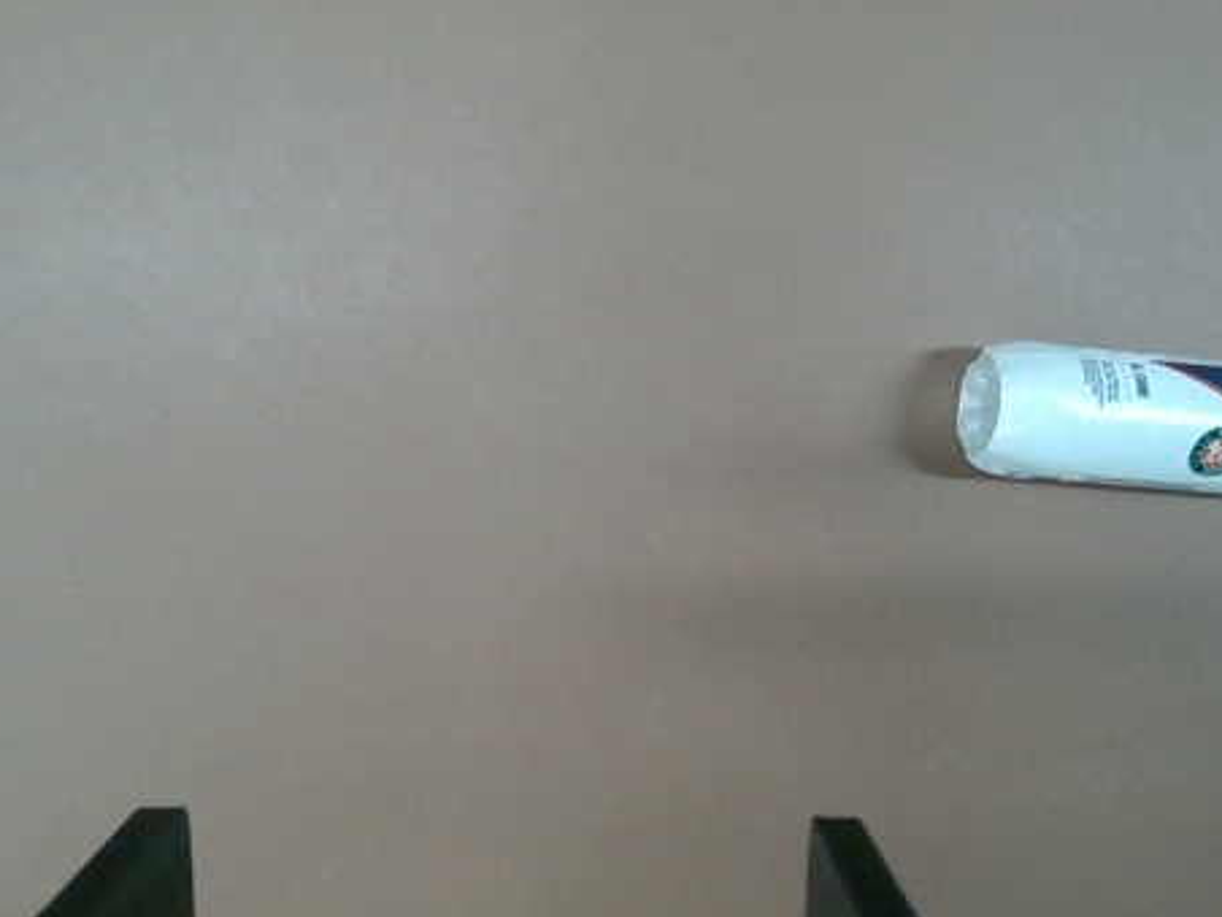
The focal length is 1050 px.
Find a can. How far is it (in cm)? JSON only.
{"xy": [1050, 412], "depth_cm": 55.4}
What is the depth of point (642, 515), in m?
0.626
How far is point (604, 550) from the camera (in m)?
0.628
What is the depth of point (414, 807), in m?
0.648
